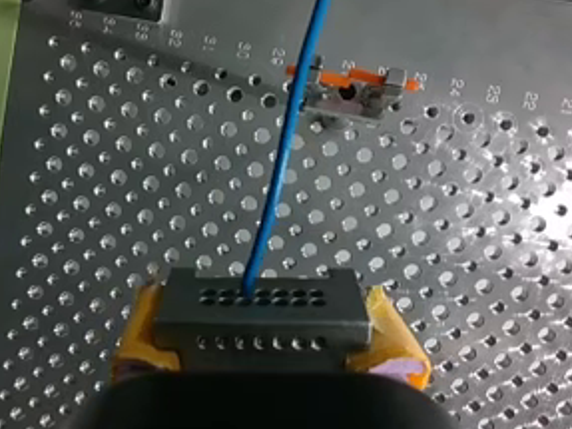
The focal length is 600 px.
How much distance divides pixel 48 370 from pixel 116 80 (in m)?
0.184

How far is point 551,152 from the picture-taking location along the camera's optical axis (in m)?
0.339

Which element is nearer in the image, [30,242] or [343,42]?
[343,42]

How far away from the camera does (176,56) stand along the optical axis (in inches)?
13.55

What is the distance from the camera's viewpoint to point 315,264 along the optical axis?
35.2cm

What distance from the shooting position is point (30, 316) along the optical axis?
14.39 inches

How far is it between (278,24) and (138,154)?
11.0cm

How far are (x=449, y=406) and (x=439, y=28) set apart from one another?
0.705 ft

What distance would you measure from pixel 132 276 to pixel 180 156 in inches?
3.10

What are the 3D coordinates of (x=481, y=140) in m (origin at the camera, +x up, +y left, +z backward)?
(0.041, -0.108, -0.341)

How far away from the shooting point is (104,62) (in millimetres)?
347

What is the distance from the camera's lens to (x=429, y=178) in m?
0.343

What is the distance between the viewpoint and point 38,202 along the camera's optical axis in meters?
0.357

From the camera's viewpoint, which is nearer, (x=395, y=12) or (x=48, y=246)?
(x=395, y=12)

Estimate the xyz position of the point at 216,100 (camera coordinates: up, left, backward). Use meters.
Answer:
(0.066, 0.040, -0.346)

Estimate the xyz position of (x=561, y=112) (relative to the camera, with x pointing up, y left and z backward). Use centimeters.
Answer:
(5.5, -14.9, -33.7)

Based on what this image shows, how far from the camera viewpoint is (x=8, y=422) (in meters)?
0.374

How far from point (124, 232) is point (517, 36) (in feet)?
0.811

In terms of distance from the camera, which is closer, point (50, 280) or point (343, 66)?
point (343, 66)

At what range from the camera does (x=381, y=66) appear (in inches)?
13.35

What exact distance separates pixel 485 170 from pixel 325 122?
0.303 ft
